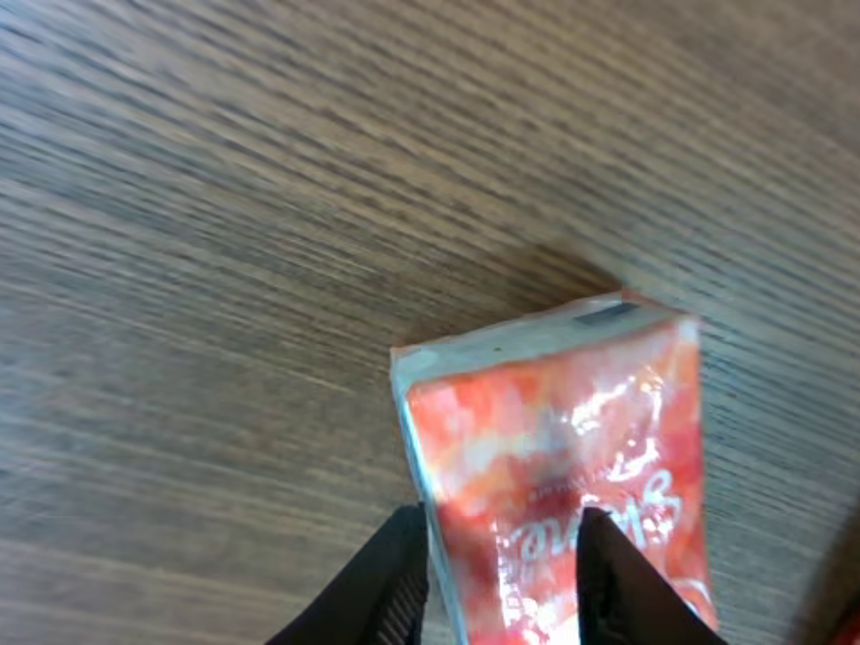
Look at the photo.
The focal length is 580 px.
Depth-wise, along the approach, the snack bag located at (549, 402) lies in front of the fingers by 0.6 cm.
